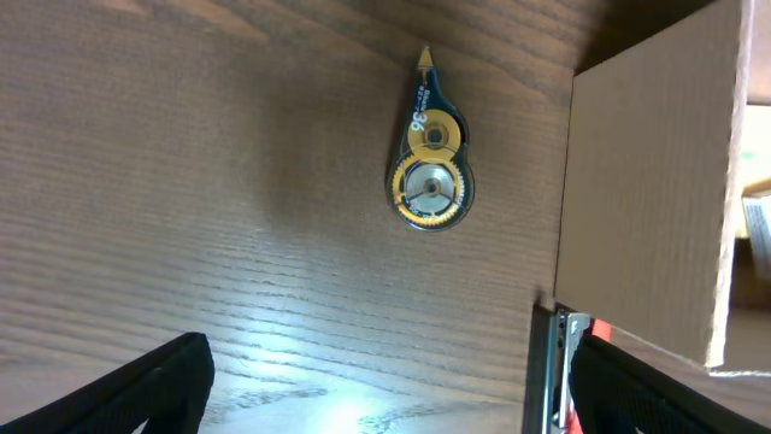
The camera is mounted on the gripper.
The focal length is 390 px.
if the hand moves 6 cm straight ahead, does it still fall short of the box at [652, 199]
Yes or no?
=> yes
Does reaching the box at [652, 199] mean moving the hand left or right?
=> right
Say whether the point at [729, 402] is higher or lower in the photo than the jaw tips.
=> lower
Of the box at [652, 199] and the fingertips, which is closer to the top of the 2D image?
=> the box at [652, 199]
